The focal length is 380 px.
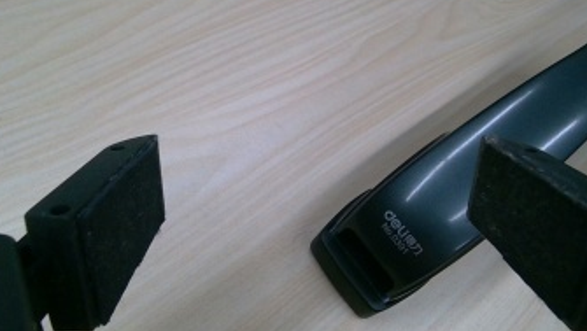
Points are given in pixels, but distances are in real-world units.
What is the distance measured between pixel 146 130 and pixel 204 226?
0.065m

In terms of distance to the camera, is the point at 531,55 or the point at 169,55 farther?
the point at 531,55

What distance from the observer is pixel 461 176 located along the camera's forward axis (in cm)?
17.4

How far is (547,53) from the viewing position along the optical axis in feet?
1.038

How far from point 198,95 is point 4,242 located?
171mm

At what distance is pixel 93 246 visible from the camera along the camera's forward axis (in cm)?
6.9

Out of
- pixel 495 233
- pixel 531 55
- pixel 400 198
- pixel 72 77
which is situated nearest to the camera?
pixel 495 233

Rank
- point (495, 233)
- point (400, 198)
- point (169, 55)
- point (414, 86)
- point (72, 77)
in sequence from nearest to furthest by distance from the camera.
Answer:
point (495, 233) → point (400, 198) → point (72, 77) → point (169, 55) → point (414, 86)

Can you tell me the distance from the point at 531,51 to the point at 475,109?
0.327ft

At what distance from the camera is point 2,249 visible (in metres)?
0.064

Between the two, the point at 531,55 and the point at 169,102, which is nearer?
the point at 169,102

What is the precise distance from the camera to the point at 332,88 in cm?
25.0

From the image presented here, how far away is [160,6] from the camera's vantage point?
254mm

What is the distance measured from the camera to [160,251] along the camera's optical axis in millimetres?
181

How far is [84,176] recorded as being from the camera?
7.8 centimetres

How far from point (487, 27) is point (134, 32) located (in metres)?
0.278

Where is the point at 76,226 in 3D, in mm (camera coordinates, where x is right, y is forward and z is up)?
(-37, 65, -11)

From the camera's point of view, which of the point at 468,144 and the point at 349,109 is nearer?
the point at 468,144

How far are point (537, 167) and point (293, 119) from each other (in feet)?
0.535

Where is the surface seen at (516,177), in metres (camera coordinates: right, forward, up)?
(0.049, 0.085, -0.003)

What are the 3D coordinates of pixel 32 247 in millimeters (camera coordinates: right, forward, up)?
(-46, 66, -14)

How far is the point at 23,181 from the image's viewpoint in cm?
18.3

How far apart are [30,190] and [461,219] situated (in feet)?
0.661
